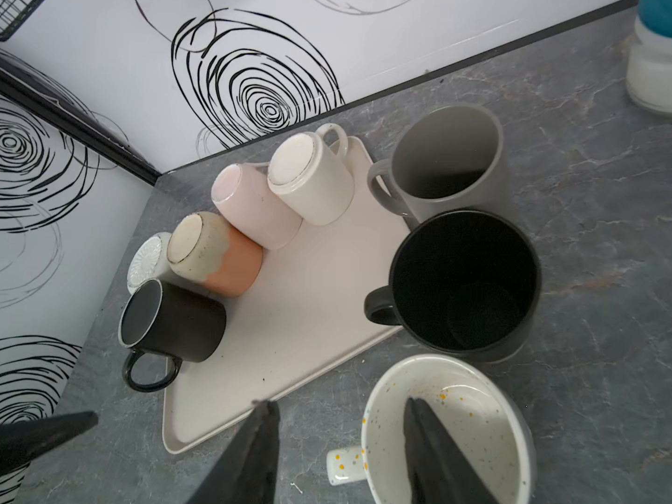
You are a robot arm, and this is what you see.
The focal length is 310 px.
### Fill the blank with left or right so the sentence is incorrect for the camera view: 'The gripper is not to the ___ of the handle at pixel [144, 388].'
right

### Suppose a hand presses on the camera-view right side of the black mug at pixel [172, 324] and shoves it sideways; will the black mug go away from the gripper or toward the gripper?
away from the gripper

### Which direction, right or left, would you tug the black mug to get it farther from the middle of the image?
left

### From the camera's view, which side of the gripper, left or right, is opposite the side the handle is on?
right

